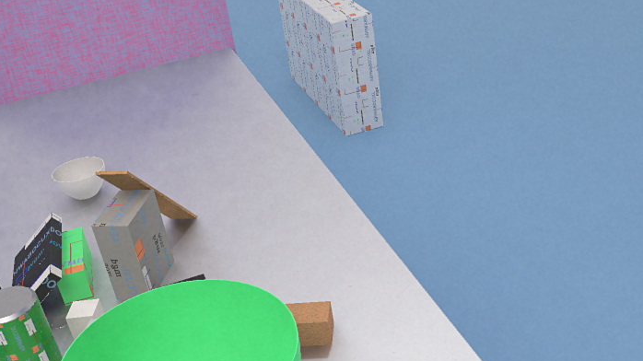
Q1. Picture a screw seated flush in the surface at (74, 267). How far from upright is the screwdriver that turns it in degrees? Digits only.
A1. 1

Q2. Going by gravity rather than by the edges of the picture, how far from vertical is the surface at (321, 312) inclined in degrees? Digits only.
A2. 90

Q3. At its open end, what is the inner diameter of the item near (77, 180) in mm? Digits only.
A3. 90

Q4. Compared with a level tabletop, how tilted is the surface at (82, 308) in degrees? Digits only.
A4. 0

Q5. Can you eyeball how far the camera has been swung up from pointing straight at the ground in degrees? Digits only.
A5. 62

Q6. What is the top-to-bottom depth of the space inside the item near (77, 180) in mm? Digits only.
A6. 47

